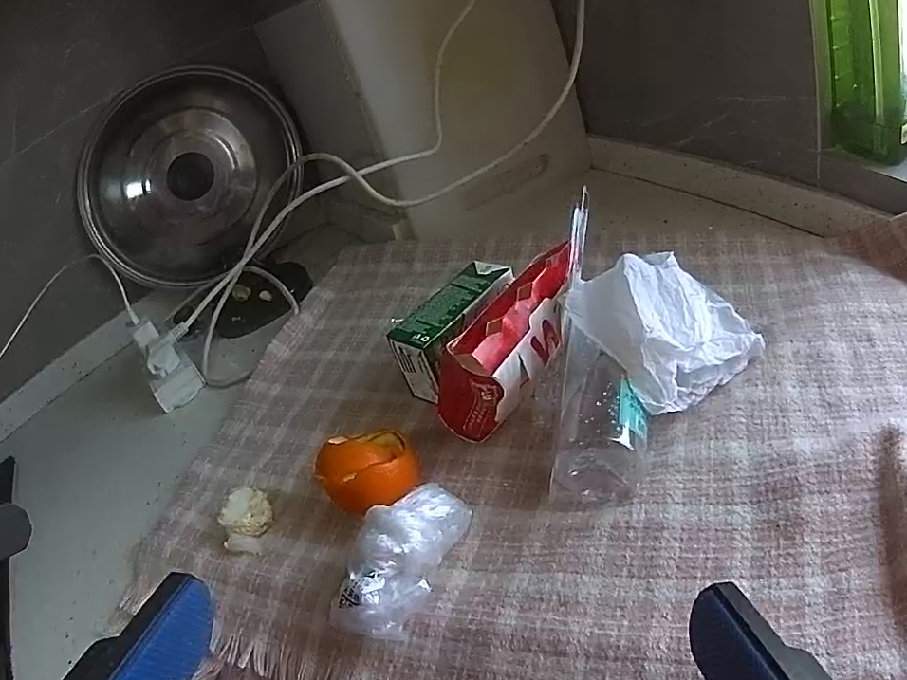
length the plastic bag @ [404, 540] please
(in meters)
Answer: Approx. 0.098 meters.
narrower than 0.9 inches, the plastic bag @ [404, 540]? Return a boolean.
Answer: False
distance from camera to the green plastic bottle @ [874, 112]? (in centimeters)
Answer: Approx. 40.5 centimeters.
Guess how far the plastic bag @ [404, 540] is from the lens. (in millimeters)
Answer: Approx. 314 millimeters.
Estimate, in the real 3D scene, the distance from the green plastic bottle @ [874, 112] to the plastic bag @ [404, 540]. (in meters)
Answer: Approx. 0.583 meters.
